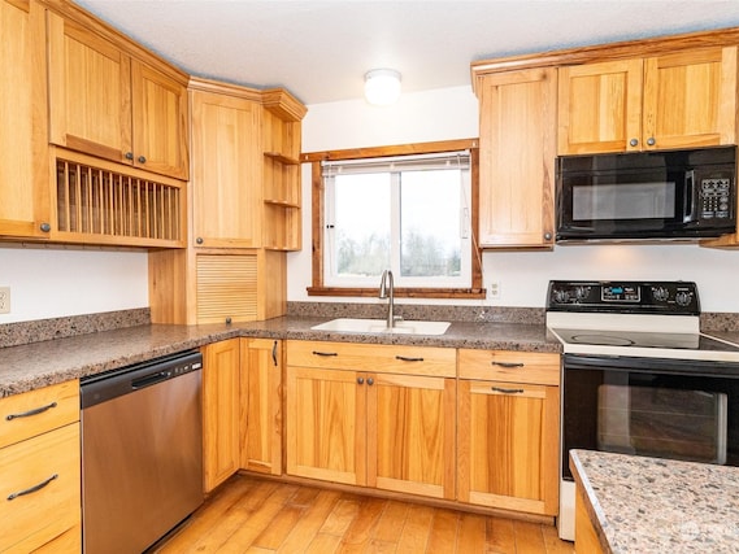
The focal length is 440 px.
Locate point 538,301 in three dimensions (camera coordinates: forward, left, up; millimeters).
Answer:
(2582, -976, -142)

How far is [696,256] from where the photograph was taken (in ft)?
7.76

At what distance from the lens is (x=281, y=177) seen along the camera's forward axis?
9.70 feet

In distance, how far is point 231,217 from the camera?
2588 millimetres

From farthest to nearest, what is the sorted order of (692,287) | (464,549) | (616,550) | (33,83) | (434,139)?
1. (434,139)
2. (692,287)
3. (464,549)
4. (33,83)
5. (616,550)

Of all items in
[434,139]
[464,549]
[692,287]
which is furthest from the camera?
[434,139]

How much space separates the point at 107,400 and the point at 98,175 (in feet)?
3.48

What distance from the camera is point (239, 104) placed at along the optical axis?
2.59m

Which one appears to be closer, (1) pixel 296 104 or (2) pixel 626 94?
(2) pixel 626 94

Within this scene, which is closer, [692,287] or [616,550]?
[616,550]

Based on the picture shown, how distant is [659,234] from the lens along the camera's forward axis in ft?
6.87

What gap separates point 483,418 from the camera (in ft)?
6.89

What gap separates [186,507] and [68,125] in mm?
1749

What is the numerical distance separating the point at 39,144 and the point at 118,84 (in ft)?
1.74

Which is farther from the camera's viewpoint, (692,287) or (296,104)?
(296,104)

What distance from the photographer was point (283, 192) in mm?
2993

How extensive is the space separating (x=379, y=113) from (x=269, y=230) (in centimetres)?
103

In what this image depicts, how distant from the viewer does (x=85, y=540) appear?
1.54 metres

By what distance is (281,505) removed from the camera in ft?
7.43

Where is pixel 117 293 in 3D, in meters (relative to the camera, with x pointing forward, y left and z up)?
(2.43, 1.40, -0.09)

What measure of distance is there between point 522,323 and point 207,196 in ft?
6.44

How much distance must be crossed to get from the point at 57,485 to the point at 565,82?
2.69 m

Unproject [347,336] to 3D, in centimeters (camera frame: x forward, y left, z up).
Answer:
(225, 11, -30)
